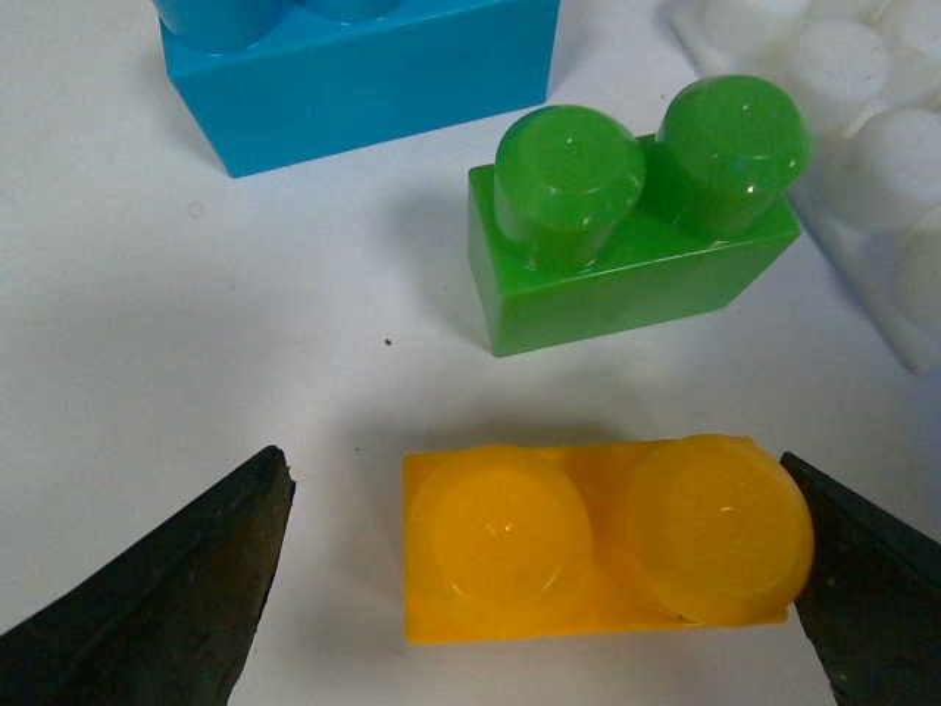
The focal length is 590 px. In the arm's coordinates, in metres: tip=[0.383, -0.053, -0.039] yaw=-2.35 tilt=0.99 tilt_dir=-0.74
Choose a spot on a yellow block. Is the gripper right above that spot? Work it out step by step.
Yellow block: at (603, 543)
Where the gripper would land: (528, 468)
Gap right in the picture ≈ 0.011 m
Gap up in the picture ≈ -0.014 m
Picture right, in the arm's axes = (cos(yaw), sin(yaw)) = (cos(-2.35), sin(-2.35)) = (-0.703, -0.711)
Picture up, in the arm's axes = (-sin(yaw), cos(yaw)) = (0.711, -0.703)
Move = gap right × picture right + gap up × picture up = 0.011 × (-0.703, -0.711) + (-0.014) × (0.711, -0.703) = (-0.018, 0.002) m
Goal = tip + move = (0.383, -0.053) + (-0.018, 0.002) = (0.365, -0.051) m
Length of the move = √((-0.018)² + 0.002²) = 0.018 m
Lined up (within 0.02 m)? 0.018 < 0.02, so yes
